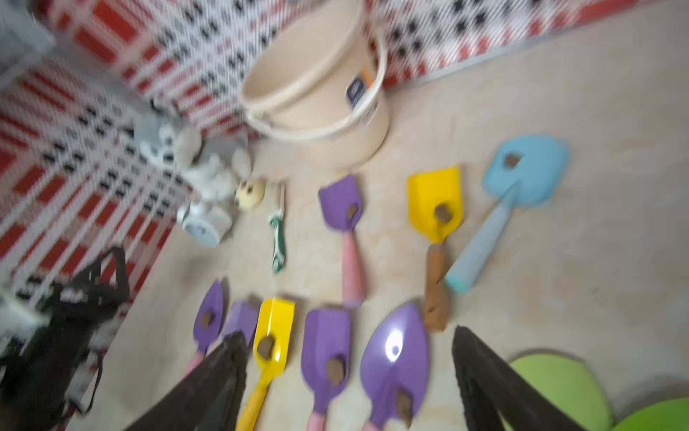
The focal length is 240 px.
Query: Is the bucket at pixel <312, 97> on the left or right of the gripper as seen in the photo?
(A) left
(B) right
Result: A
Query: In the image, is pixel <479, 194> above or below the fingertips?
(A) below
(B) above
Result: B
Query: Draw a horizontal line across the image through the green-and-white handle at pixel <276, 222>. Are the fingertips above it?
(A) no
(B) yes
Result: A
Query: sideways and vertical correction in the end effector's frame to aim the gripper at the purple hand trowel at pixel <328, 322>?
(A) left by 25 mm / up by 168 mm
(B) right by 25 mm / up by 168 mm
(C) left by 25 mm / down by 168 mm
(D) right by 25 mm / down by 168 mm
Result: C
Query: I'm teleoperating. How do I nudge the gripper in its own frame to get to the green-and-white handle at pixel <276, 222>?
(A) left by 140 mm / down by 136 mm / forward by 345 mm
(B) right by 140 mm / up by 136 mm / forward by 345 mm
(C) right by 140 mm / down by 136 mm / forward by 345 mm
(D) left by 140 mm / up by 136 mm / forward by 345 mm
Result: A
